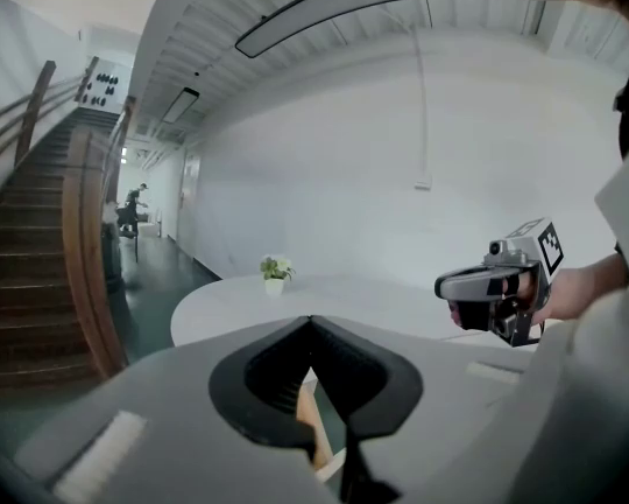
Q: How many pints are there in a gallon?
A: Eight pints
Q: Which one's nearer, the flower pot at pixel (275, 271) or point (191, 279)?
A: flower pot at pixel (275, 271)
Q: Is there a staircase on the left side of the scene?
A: Yes, there is
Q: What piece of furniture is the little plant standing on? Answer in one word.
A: Table
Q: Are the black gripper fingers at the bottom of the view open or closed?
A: Closed, with tips touching
Q: Point (350, 201) or point (182, 141), which one's closer?
A: point (350, 201)
